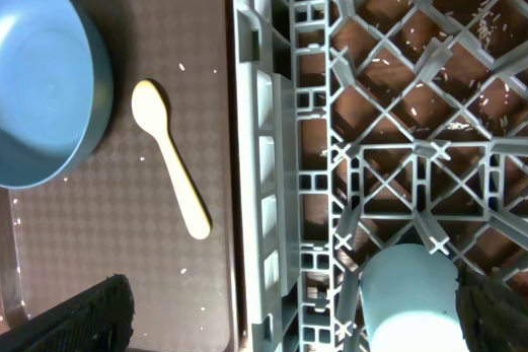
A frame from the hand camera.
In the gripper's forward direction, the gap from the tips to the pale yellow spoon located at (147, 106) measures 24.0 cm.
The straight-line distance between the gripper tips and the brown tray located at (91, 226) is 33.1 cm.
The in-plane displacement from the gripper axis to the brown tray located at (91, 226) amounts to 21.2 cm left and 11.9 cm down.
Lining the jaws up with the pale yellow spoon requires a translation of 13.5 cm left and 0.7 cm up.
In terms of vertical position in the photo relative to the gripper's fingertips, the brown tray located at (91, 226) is further up.
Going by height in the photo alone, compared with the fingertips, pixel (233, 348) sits lower.
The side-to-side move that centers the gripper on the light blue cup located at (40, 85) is 26.3 cm left.
